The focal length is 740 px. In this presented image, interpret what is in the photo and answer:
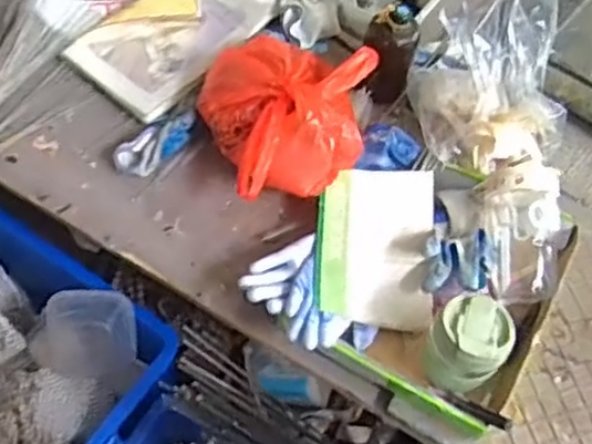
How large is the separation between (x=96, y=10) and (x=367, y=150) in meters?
0.442

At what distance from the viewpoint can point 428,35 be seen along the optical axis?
110.2 cm

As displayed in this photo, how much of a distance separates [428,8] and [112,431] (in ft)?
2.319

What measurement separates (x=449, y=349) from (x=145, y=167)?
44.0cm

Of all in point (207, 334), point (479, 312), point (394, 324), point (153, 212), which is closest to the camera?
point (479, 312)

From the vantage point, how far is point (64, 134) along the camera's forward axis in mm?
967

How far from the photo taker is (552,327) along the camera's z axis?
2.917 feet

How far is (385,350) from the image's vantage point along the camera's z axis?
2.785 feet

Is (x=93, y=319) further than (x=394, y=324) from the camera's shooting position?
Yes

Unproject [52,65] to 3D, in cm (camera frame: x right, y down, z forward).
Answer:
(-33.0, -21.1, 100.5)

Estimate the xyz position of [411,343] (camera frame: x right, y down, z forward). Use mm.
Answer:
(129, 136, 831)

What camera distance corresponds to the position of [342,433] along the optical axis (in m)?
1.098

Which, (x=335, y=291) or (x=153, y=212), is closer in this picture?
(x=335, y=291)

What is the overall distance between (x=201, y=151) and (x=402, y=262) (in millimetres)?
302

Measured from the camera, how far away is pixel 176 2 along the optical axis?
1.050 metres

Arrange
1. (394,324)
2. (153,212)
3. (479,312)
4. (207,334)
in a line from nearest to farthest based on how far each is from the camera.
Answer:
(479,312) < (394,324) < (153,212) < (207,334)

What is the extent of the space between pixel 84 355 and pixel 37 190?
0.794 ft

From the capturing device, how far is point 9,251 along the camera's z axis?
1103 mm

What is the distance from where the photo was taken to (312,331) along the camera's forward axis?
772mm

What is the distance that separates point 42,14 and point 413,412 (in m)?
0.690

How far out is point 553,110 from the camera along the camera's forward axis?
2.922 feet

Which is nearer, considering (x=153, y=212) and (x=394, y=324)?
(x=394, y=324)

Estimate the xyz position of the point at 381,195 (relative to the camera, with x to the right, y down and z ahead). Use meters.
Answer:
(0.104, -0.032, 0.904)
